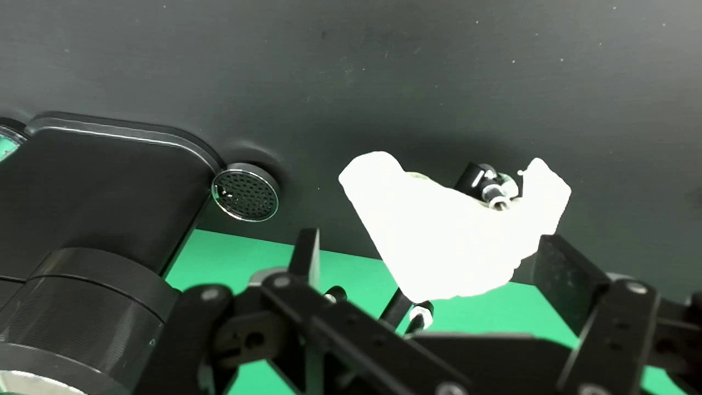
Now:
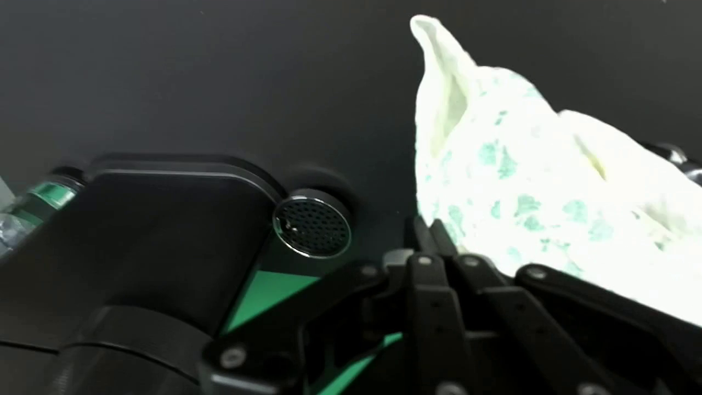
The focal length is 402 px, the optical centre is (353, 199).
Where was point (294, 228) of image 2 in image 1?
[229, 195]
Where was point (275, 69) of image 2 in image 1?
[224, 61]
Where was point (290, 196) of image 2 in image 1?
[229, 168]
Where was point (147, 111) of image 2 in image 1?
[100, 79]
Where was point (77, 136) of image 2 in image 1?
[22, 91]
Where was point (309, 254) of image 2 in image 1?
[241, 217]
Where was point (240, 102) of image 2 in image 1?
[190, 83]
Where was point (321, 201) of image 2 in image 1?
[255, 174]
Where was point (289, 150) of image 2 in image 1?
[231, 128]
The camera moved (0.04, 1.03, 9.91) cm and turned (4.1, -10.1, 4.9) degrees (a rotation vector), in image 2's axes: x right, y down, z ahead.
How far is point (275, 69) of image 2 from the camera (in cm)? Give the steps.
Match in image 1: (224, 61)
Lens distortion: small
Without the rotation = (224, 61) rotated by (-4.1, 10.1, -4.9) degrees = (291, 105)
Disparity in y = 105 - 69 = 36 px
Pixels from centre = 105 - 199 = -94 px
Depth = (focal length * move down - pixels from centre * move ahead) / disparity = (402 * 1.03 - (-94) * 9.91) / 36 = (414.06 - (-931.54)) / 36 = 1345.6 / 36 = 37.4 cm
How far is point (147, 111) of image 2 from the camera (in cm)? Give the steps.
Match in image 1: (100, 79)
Lens distortion: small
Without the rotation = (100, 79) rotated by (-4.1, 10.1, -4.9) degrees = (186, 136)
Disparity in x = 186 - 147 = 39 px
Pixels from centre = 186 - 353 = -167 px
Depth = (focal length * move right - pixels from centre * move ahead) / disparity = (402 * 0.04 - (-167) * 9.91) / 39 = (16.08 - (-1654.97)) / 39 = 1671.05 / 39 = 42.8 cm
